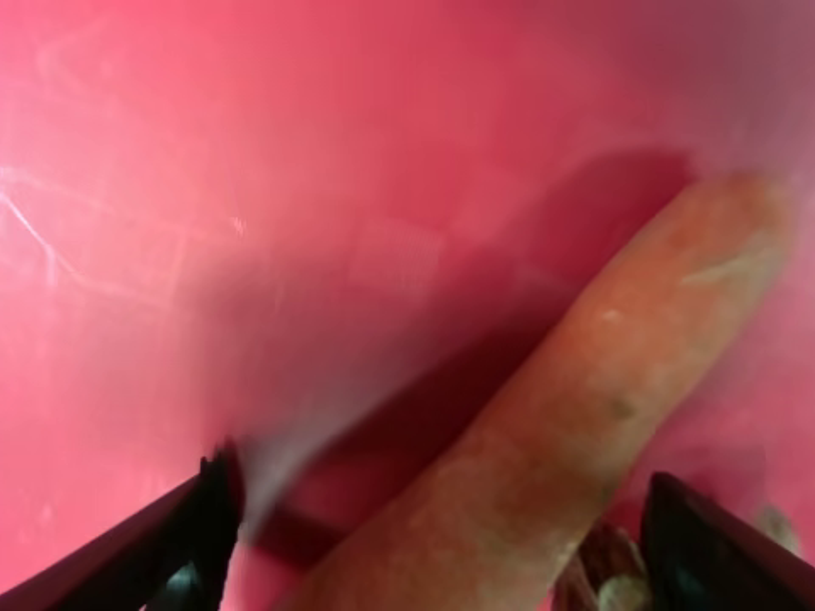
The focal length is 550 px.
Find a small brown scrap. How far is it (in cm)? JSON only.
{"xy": [617, 582], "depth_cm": 9.5}
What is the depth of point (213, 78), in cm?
7.6
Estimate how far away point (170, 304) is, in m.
0.086
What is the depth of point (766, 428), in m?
0.105
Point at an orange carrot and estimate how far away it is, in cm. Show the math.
Location: (576, 423)
Opposite edges: (511, 378), (621, 484)
Span in the image = sqrt((621 - 511)^2 + (484 - 378)^2) = 153 px
Real span: about 2.2 cm
Distance = focal length * real span / span in the image = 550 * 2.2 / 153 = 7.9 cm
